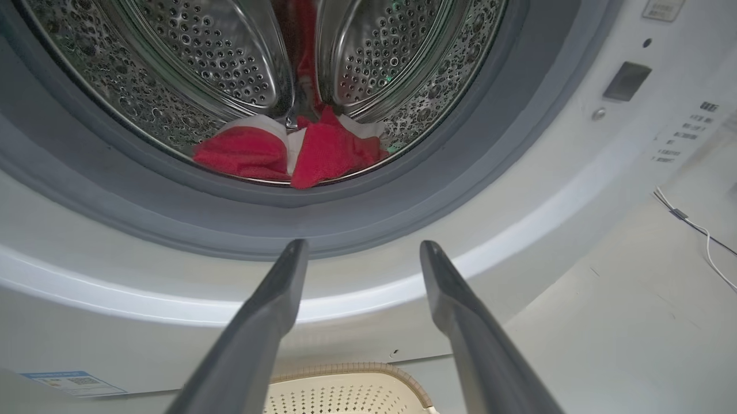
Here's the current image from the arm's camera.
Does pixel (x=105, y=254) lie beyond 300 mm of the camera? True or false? False
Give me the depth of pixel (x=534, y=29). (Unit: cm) 12.8 cm
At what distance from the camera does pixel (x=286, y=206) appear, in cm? 20.8 cm
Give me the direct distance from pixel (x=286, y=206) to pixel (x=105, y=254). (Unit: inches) 4.5 in
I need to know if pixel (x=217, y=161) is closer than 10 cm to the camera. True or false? False
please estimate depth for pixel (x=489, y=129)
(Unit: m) 0.168 m
